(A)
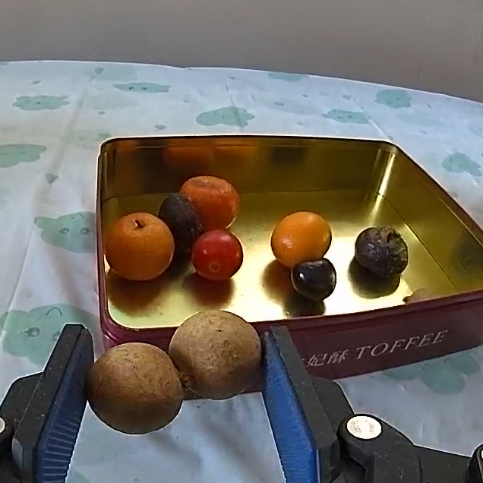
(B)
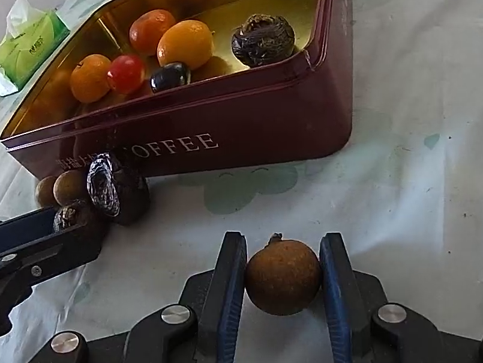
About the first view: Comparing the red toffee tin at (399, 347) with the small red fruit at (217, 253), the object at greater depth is the small red fruit.
